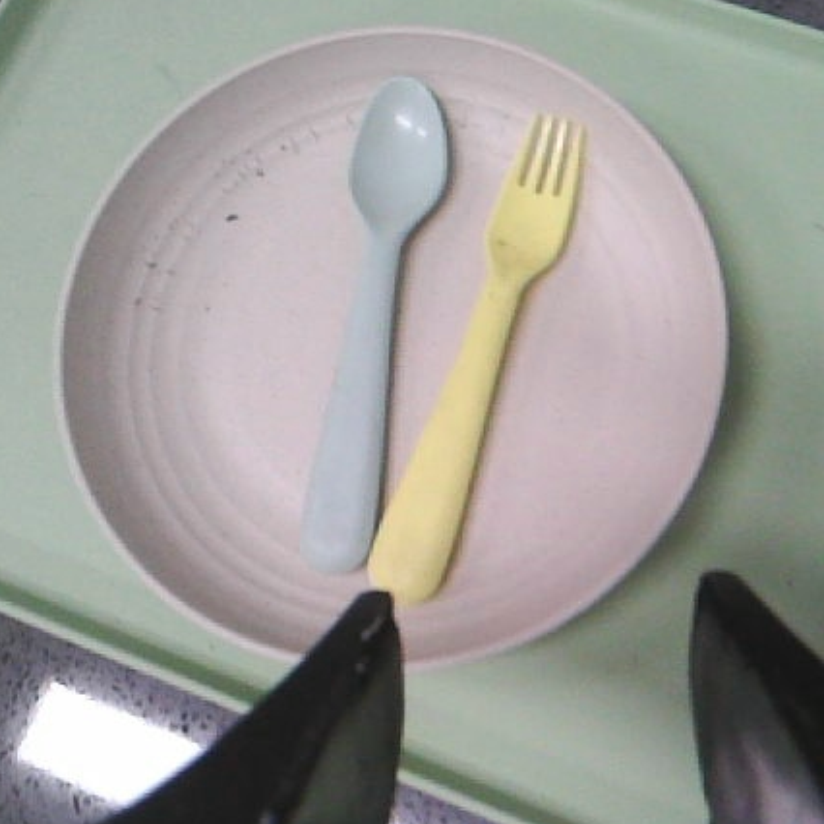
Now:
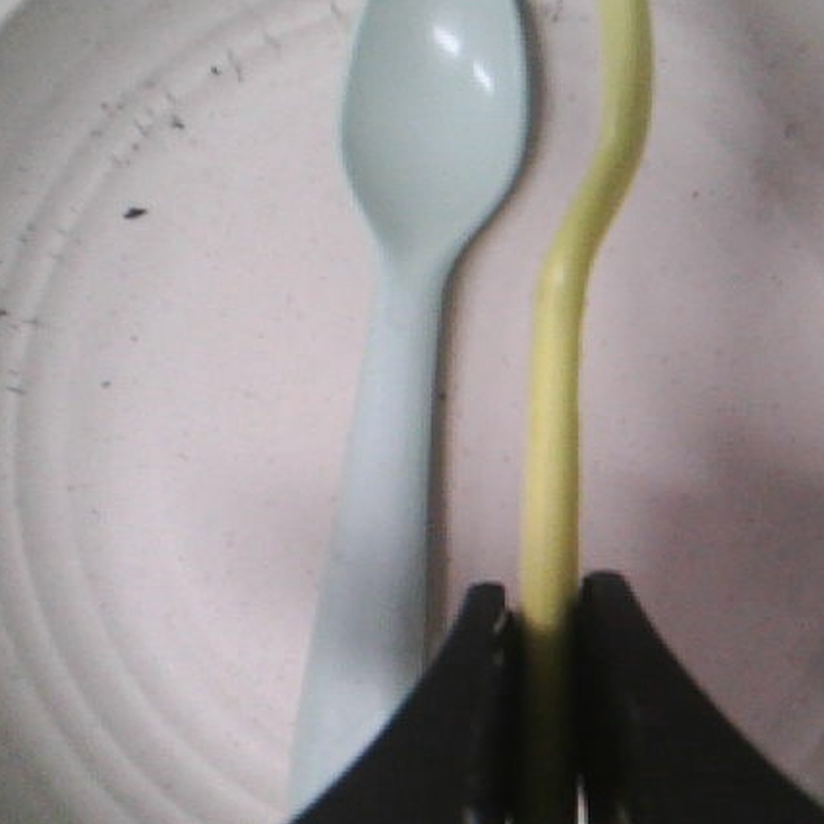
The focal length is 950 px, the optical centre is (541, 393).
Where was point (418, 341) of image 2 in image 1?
[387, 280]
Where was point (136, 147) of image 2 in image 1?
[236, 184]
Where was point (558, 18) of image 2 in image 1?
[463, 125]
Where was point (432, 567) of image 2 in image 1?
[390, 401]
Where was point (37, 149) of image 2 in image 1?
[186, 180]
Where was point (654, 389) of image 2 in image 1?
[516, 308]
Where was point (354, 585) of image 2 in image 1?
[345, 408]
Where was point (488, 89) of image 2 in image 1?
[428, 153]
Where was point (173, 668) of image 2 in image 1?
[233, 466]
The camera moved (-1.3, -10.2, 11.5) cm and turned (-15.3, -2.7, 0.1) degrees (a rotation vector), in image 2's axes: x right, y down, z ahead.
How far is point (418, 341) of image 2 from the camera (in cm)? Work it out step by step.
Same point in image 1: (387, 280)
Lens distortion: small
Without the rotation = (387, 280) rotated by (15.3, 2.7, -0.1) degrees = (423, 10)
Disparity in y = 10 - 341 = -331 px
Pixels from centre = 10 - 393 = -383 px
Depth = (focal length * move down - pixels from centre * move ahead) / disparity = (950 * (-10.2) - (-383) * 11.5) / (-331) = (-9690 - (-4404.5)) / (-331) = -5285.5 / (-331) = 16.0 cm
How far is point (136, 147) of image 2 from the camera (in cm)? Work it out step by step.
Same point in image 1: (236, 184)
Lens distortion: small
Without the rotation = (236, 184) rotated by (15.3, 2.7, -0.1) degrees = (256, -100)
Disparity in y = -100 - 147 = -247 px
Pixels from centre = -100 - 393 = -493 px
Depth = (focal length * move down - pixels from centre * move ahead) / disparity = (950 * (-10.2) - (-493) * 11.5) / (-247) = (-9690 - (-5669.5)) / (-247) = -4020.5 / (-247) = 16.3 cm
